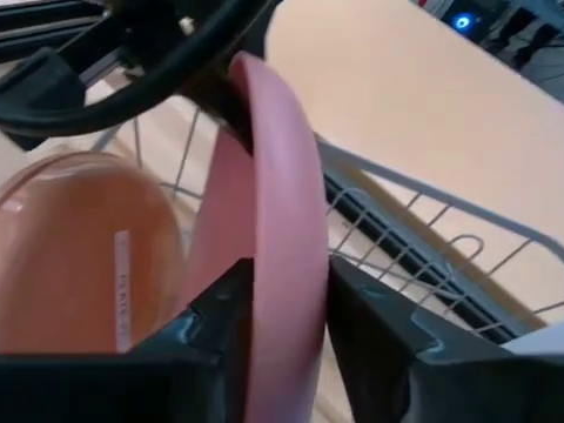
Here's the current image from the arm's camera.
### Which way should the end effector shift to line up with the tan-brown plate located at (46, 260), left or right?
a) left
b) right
a

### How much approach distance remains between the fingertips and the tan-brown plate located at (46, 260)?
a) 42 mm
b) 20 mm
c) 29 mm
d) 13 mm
a

